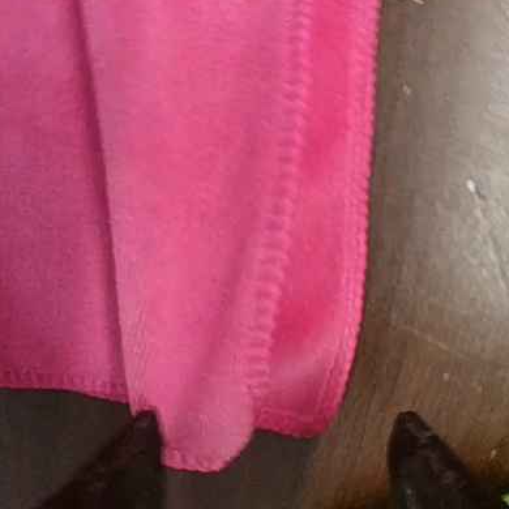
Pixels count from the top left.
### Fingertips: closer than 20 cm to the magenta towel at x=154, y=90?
Yes.

